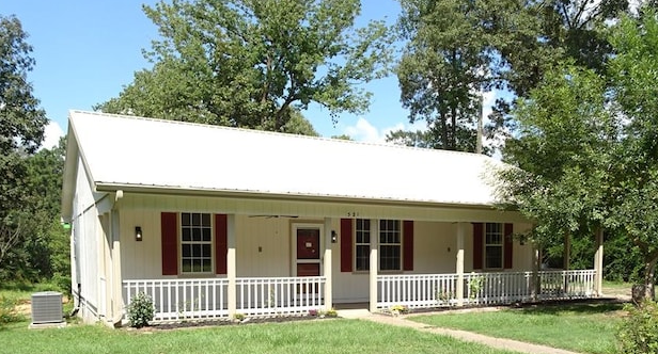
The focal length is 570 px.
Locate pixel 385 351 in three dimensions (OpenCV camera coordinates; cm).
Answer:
(86, 267, 863)

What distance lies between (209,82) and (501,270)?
1735 cm

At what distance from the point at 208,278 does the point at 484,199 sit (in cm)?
735

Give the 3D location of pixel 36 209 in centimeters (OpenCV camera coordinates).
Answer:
(-1928, 215, 3745)

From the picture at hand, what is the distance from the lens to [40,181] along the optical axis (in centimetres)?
4184

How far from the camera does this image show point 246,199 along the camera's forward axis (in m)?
12.0

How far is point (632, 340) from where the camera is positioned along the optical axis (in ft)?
19.3

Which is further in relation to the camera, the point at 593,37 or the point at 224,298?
the point at 593,37

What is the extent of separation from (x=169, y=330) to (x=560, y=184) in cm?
866

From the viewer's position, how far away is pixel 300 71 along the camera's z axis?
97.3 feet

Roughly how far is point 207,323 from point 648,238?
30.2 ft

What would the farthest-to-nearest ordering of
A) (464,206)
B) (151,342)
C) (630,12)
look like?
(630,12)
(464,206)
(151,342)

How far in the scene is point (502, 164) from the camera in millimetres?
17361

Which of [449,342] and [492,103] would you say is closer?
[449,342]

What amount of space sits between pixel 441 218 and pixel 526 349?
5796mm

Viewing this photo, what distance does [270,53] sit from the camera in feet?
96.9

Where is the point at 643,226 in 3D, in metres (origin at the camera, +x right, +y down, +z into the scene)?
(6.44, 1.02, 11.54)

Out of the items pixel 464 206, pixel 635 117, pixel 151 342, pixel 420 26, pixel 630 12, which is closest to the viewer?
pixel 151 342

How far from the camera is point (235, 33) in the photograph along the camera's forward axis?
96.0 ft

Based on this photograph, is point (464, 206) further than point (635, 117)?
Yes

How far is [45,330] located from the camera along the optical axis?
11.9m

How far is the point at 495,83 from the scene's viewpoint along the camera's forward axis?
101 feet

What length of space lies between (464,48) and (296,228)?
18367 millimetres
